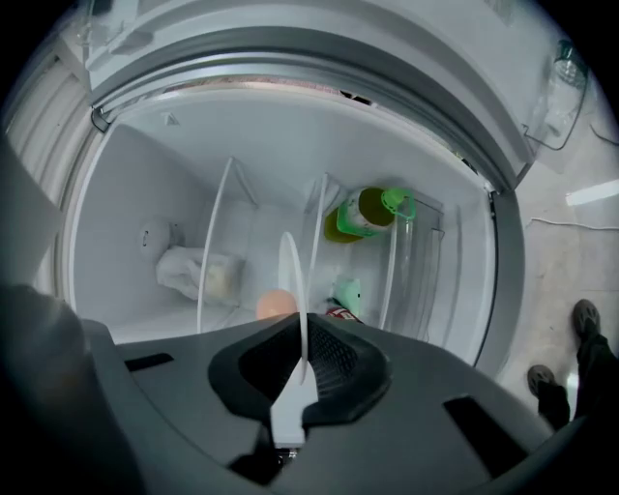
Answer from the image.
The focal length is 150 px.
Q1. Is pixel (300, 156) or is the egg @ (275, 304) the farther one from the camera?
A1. Pixel (300, 156) sits farther back.

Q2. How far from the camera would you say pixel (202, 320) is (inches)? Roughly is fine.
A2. Close to 9 in.

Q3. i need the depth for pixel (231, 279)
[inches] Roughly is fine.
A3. About 16 in.

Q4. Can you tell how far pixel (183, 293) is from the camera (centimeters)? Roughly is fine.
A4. Approximately 32 cm.

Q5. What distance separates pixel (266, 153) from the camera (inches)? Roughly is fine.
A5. Roughly 10 in.

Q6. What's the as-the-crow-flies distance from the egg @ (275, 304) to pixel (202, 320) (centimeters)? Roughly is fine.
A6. Looks like 22 cm.

